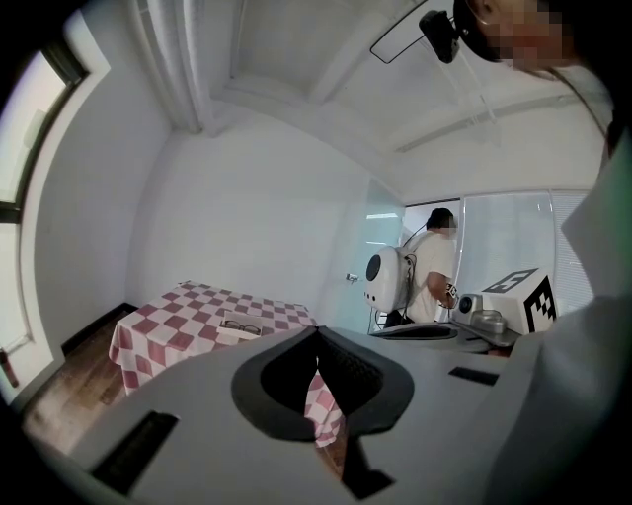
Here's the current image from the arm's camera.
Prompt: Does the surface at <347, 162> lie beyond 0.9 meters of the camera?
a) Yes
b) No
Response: a) Yes

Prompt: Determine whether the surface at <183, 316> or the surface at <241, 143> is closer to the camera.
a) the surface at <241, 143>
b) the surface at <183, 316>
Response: b) the surface at <183, 316>

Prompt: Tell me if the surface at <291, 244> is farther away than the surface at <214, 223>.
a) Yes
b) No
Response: a) Yes

